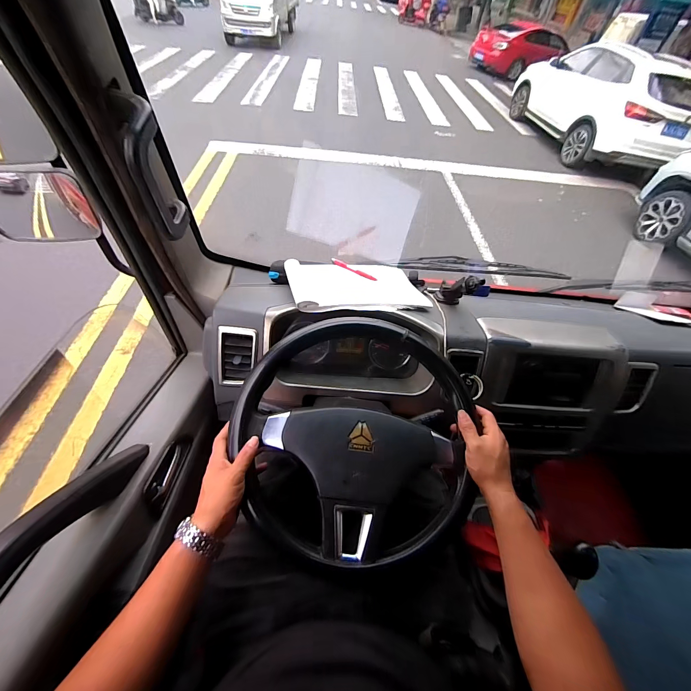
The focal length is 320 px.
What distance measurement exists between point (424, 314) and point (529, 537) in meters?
0.44

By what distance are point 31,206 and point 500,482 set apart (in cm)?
119.5

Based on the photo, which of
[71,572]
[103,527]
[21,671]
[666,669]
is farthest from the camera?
[666,669]

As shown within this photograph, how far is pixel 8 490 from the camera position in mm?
1886

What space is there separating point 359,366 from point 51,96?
0.64 m

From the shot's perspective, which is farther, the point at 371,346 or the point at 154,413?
the point at 371,346

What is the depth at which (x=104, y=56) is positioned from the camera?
1.239 ft

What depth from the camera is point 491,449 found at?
1.615 feet

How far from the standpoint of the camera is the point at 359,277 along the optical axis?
78.6cm

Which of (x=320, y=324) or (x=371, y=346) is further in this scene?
(x=371, y=346)

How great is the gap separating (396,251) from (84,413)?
88.91 inches

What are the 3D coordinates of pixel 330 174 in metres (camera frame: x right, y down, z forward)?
(-0.039, -0.458, 0.850)

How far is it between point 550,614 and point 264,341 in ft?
1.95

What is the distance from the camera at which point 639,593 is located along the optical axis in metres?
0.66

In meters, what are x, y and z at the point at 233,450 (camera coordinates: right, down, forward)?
(-0.172, 0.161, 0.489)

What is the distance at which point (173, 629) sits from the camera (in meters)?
0.38

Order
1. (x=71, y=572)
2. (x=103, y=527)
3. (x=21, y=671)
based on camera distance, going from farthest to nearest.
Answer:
(x=103, y=527), (x=71, y=572), (x=21, y=671)

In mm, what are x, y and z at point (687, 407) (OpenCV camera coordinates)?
(1091, 199, 1013)

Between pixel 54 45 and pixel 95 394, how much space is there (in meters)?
2.33

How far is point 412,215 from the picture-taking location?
0.86 m

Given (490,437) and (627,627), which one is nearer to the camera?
(490,437)

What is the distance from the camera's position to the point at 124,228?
52.3 cm

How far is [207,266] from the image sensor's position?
744 mm
